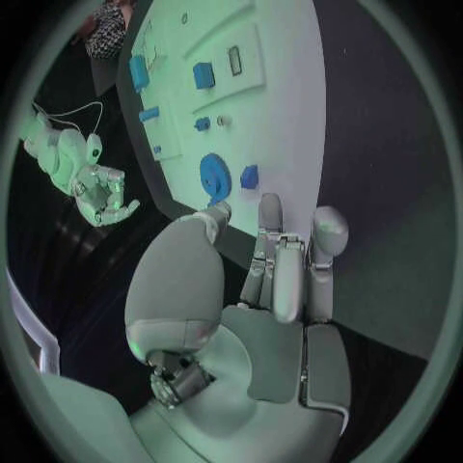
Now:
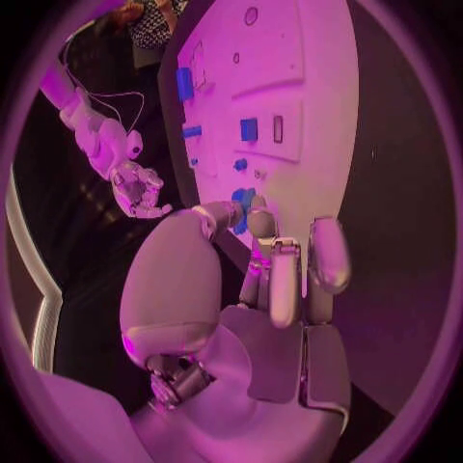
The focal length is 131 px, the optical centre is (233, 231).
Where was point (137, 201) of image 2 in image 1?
[102, 207]
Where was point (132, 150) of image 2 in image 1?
[92, 154]
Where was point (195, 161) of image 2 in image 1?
[158, 148]
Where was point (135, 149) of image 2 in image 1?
[95, 153]
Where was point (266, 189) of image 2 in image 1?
[234, 136]
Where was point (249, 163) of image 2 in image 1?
[211, 118]
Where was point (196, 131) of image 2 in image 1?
[153, 113]
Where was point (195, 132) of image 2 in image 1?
[152, 114]
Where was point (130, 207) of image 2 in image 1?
[96, 216]
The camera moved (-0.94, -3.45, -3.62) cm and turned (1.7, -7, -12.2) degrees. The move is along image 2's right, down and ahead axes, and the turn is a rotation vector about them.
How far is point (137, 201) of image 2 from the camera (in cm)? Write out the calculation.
Match in image 1: (102, 207)
Lens distortion: too large to triangulate
Depth by eye ≈ 26.0 cm
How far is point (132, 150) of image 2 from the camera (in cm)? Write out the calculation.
Match in image 1: (92, 154)
Lens distortion: too large to triangulate
Depth by eye ≈ 23.2 cm
